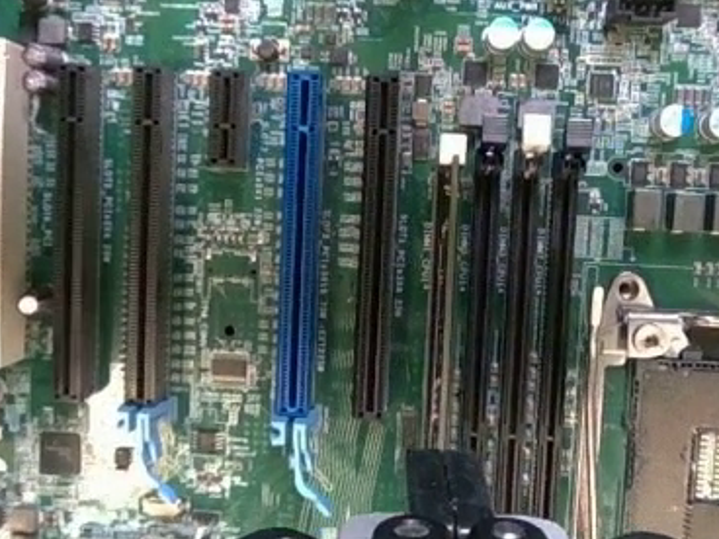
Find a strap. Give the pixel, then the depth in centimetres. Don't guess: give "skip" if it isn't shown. skip
